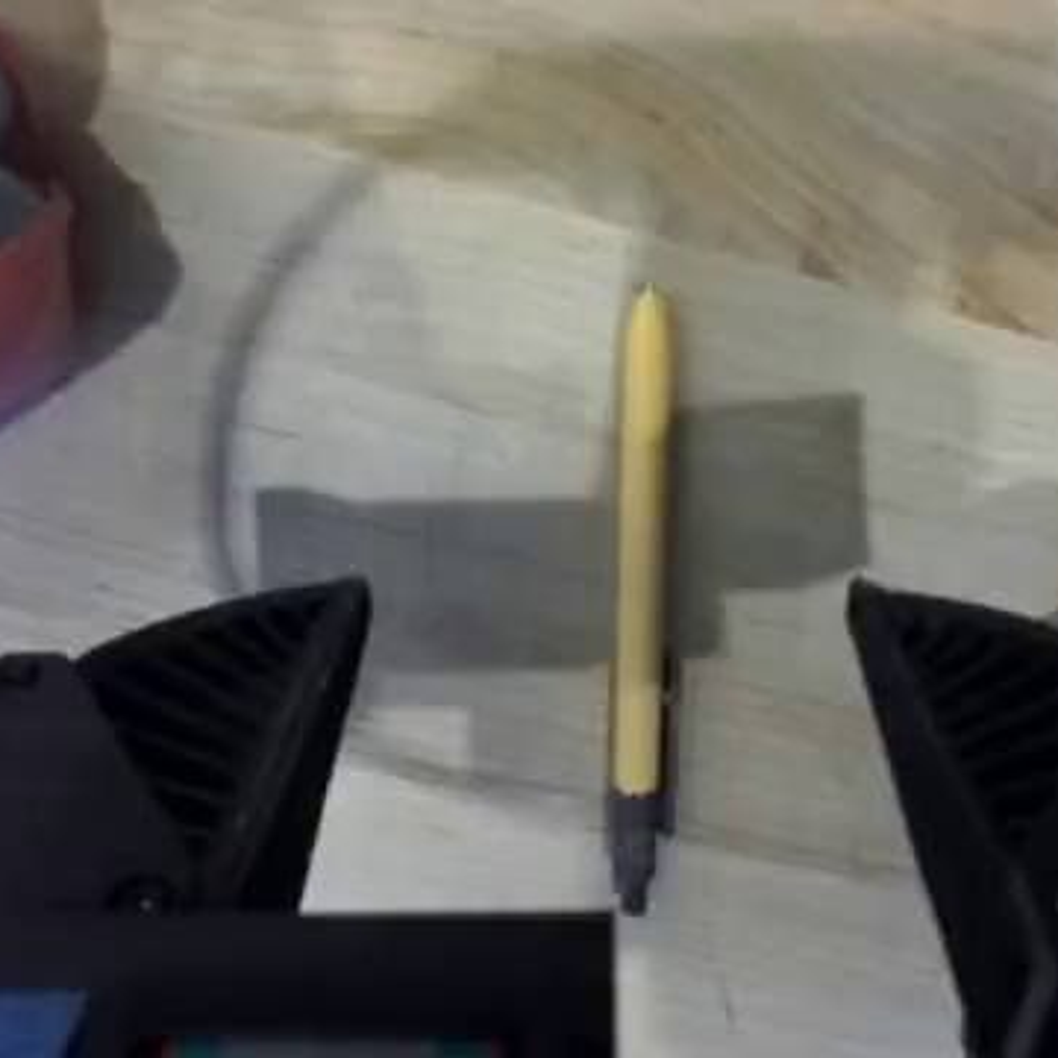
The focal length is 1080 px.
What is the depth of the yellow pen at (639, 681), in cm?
25.5
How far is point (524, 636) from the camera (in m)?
0.247
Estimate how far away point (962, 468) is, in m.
0.238
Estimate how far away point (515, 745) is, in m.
0.255
